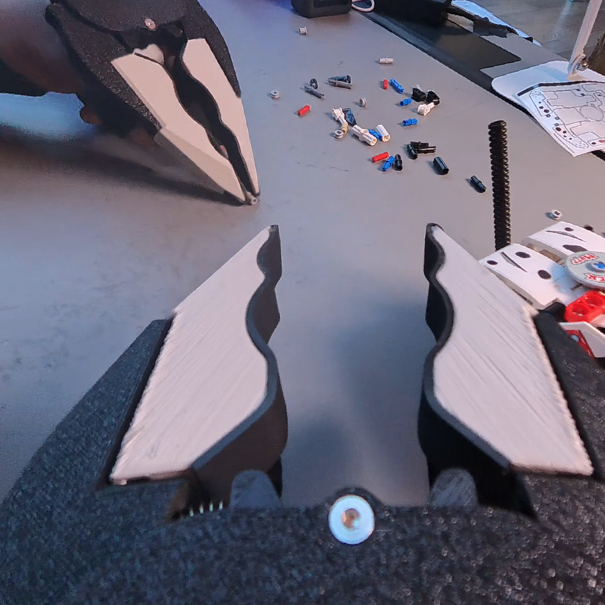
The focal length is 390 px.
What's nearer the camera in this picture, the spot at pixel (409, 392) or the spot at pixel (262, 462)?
The spot at pixel (262, 462)

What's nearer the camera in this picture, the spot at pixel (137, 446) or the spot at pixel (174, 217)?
The spot at pixel (137, 446)

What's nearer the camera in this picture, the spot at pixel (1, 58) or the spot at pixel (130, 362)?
The spot at pixel (130, 362)

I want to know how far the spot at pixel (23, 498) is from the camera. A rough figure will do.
About 7 cm

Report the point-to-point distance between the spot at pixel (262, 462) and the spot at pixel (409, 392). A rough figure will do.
About 13 cm

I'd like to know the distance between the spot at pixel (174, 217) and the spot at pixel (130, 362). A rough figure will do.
About 19 cm

